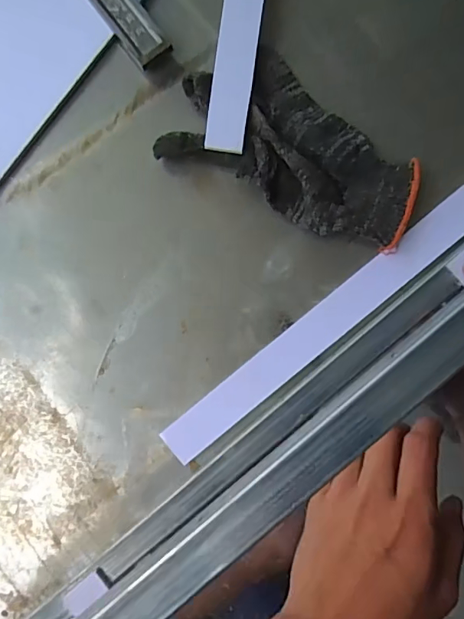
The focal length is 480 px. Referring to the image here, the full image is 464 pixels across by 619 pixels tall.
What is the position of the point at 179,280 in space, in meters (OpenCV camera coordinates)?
(-0.039, -0.022, 0.355)

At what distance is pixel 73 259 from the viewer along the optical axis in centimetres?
35.5

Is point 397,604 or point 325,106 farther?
point 325,106

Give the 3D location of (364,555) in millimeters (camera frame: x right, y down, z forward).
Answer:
(70, 129, 253)

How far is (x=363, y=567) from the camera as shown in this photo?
0.823ft

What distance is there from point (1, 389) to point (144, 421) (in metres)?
0.106

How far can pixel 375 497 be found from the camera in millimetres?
265

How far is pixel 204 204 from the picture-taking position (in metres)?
0.351

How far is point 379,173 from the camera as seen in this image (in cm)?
34.1

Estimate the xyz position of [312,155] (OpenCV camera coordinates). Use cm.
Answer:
(5.7, -10.8, 33.8)

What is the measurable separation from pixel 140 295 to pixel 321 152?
165 mm

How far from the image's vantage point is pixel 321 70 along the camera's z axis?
1.173 ft

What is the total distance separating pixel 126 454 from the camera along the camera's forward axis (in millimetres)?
345

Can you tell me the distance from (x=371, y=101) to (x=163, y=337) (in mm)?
232

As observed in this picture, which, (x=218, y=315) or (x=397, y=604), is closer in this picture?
(x=397, y=604)

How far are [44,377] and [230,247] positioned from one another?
0.165 m

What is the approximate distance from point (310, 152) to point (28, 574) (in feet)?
1.179

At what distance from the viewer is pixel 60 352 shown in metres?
0.349

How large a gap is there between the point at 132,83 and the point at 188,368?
21.3 centimetres

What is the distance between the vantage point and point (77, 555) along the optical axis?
0.341 m
